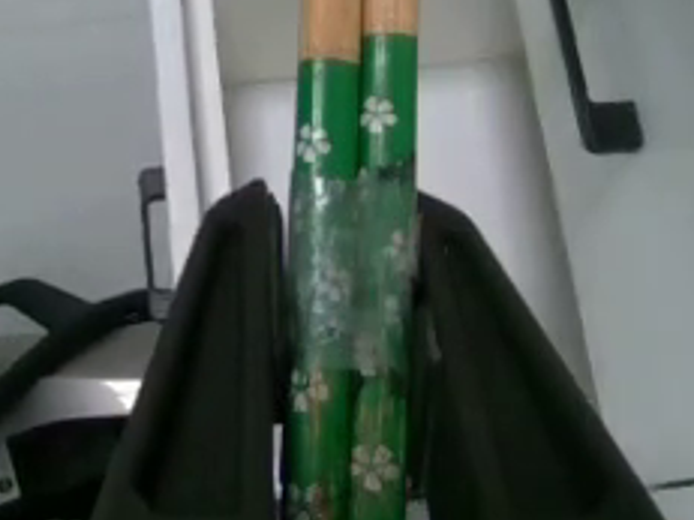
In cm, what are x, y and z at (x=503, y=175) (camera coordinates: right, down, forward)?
(10.6, -5.8, 68.9)

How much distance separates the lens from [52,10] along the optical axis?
111.3 centimetres

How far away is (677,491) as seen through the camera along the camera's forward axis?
394 millimetres

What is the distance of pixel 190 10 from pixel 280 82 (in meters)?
0.13

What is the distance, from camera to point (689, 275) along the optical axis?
0.36 metres

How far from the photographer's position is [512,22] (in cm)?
66.4

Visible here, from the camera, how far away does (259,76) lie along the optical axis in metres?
0.70

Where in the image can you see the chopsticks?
(362,157)

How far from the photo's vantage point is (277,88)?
2.297ft

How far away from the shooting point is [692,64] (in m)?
0.34

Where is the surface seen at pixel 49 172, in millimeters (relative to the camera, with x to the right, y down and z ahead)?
(-331, -96, 1066)

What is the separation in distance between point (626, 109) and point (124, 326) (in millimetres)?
521

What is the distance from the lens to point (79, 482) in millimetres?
794

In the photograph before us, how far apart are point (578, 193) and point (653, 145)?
90 millimetres
